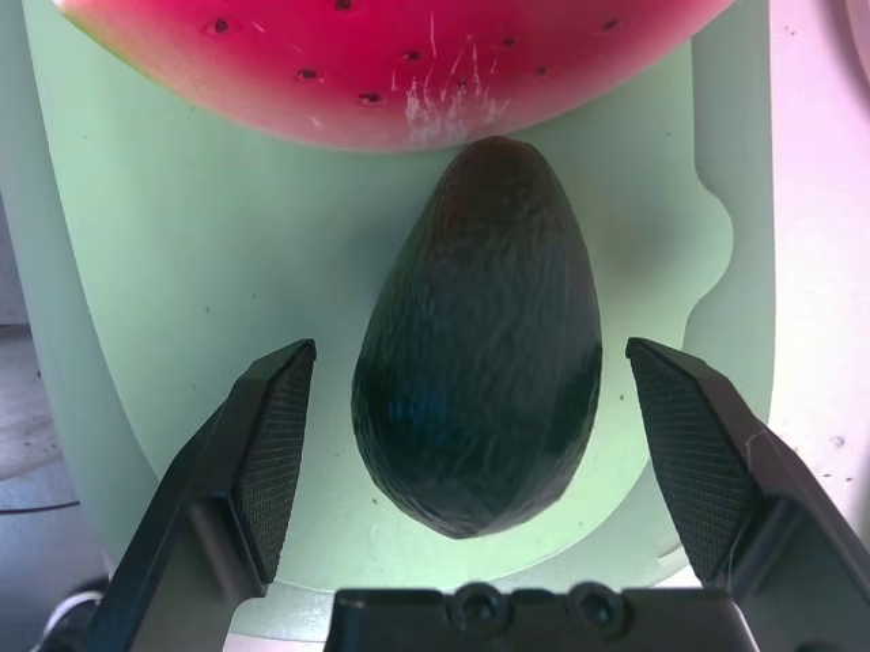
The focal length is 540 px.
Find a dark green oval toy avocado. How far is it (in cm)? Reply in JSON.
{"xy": [479, 374], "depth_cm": 9.8}
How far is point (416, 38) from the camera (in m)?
0.100
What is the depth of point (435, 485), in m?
0.103
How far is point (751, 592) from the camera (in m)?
0.083
